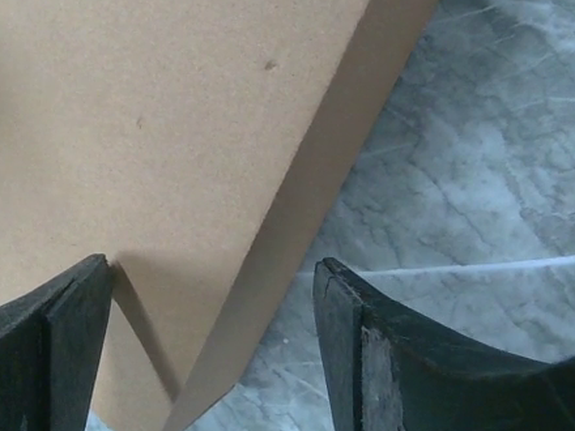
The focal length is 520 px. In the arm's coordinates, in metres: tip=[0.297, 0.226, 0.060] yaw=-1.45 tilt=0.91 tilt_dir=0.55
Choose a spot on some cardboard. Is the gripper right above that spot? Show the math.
Cardboard: pixel (141, 80)
Spot straight below the gripper: (221, 261)
Error right in the picture ≈ -0.016 m
Error up in the picture ≈ 0.051 m
Picture right, in the arm's axes = (cos(yaw), sin(yaw)) = (cos(-1.45), sin(-1.45)) = (0.121, -0.993)
Picture up, in the arm's axes = (-sin(yaw), cos(yaw)) = (0.993, 0.121)
Move = error right × picture right + error up × picture up = -0.016 × (0.121, -0.993) + 0.051 × (0.993, 0.121) = (0.049, 0.022) m
Target = tip + move = (0.297, 0.226) + (0.049, 0.022) = (0.346, 0.248) m
Length of the move = √(0.049² + 0.022²) = 0.054 m
Lined up (within 0.02 m)? 0.054 ≥ 0.02, so no
